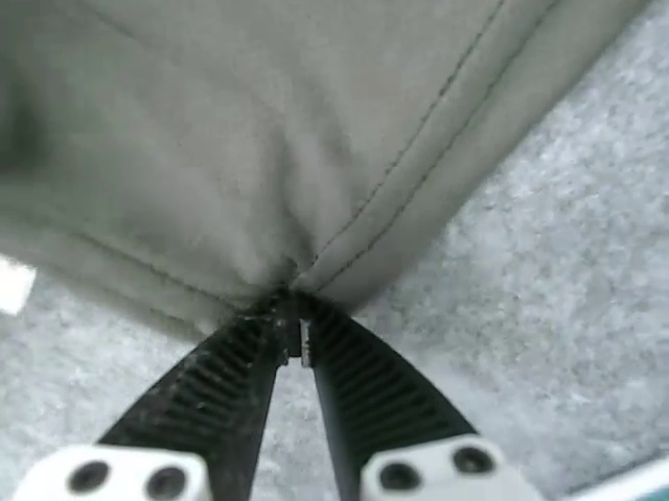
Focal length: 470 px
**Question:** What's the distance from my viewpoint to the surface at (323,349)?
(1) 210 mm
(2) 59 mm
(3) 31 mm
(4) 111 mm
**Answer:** (4)

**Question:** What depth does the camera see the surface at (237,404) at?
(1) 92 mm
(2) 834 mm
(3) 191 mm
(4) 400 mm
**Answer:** (1)

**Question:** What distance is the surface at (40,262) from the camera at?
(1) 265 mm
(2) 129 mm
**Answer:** (2)

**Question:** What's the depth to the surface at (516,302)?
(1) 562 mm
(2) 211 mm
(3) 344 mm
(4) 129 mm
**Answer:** (4)

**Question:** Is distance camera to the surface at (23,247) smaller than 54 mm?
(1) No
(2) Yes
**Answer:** (1)

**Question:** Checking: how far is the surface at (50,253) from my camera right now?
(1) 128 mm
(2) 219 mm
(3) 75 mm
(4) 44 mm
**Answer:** (1)

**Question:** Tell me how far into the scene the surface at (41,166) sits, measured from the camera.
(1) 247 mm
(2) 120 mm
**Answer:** (2)

